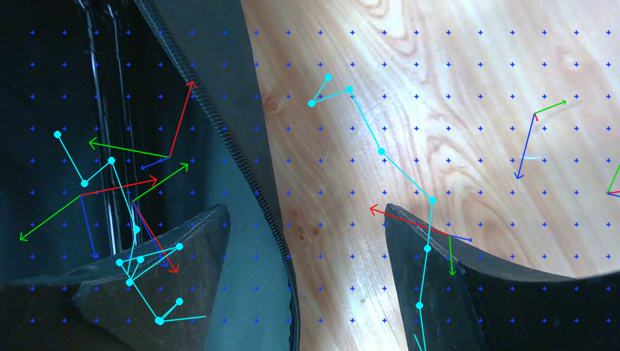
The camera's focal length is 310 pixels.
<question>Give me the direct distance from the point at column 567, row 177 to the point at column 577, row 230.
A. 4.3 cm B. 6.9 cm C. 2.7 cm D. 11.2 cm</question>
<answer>C</answer>
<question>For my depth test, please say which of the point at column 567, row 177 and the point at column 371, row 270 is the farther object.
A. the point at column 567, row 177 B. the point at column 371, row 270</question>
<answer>B</answer>
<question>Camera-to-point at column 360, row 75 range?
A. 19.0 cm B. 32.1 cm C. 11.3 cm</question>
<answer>A</answer>
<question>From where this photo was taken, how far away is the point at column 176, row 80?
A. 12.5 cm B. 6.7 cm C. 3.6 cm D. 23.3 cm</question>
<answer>D</answer>
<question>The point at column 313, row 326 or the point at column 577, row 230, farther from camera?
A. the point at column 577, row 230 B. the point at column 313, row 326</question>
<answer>B</answer>
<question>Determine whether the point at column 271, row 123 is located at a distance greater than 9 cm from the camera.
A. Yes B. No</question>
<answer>A</answer>
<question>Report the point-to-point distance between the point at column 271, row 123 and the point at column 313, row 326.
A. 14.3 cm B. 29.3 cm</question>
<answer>A</answer>
